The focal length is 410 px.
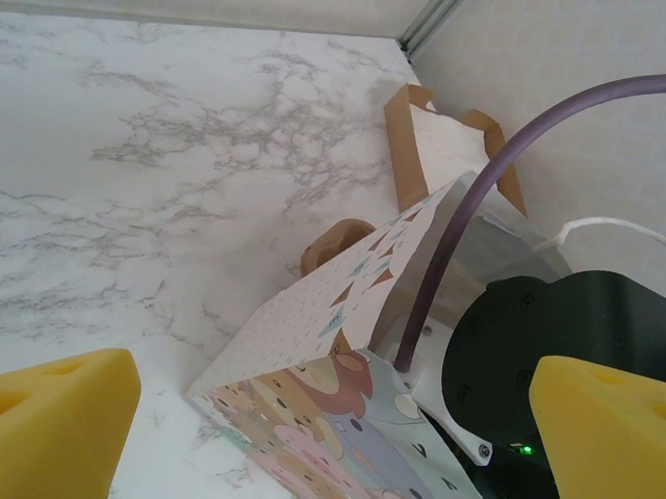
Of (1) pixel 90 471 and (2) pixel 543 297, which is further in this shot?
(2) pixel 543 297

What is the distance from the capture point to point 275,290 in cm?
42.4

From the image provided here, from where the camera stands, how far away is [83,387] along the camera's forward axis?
2.99 inches

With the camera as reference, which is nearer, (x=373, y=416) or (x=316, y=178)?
(x=373, y=416)

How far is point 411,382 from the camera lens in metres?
0.211

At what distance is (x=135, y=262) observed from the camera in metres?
0.364

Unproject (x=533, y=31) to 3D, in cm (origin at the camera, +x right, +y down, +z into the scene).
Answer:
(31.8, -34.1, 63.6)

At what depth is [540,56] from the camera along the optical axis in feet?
2.091

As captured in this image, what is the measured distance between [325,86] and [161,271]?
366mm

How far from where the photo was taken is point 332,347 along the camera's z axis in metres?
0.153

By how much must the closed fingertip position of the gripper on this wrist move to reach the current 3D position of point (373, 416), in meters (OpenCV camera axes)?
(0.015, 0.037, 0.065)

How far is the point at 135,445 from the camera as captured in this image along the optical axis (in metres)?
0.312

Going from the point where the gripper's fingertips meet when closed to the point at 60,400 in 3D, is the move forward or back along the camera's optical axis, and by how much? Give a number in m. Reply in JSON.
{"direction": "back", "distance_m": 0.025}

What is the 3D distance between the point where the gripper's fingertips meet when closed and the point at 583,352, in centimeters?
6.8

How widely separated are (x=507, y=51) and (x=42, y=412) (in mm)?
781

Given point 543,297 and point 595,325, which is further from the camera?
point 543,297

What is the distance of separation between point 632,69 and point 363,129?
0.377 m

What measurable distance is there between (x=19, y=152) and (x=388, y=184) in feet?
1.377

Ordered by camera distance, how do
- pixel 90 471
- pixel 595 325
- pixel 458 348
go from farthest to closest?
pixel 458 348 > pixel 595 325 > pixel 90 471

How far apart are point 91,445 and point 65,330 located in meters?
0.290

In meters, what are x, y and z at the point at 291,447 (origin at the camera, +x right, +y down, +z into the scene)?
(-0.025, 0.125, 0.254)

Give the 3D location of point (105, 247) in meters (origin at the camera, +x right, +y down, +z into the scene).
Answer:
(-0.199, 0.000, 0.356)

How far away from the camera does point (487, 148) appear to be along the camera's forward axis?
71.0 cm

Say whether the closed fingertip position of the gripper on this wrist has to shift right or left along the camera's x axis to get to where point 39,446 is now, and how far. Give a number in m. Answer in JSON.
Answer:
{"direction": "left", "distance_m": 0.048}

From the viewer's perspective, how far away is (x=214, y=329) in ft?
1.237

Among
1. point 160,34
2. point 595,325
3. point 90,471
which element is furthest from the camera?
point 160,34

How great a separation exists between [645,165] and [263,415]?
0.626m
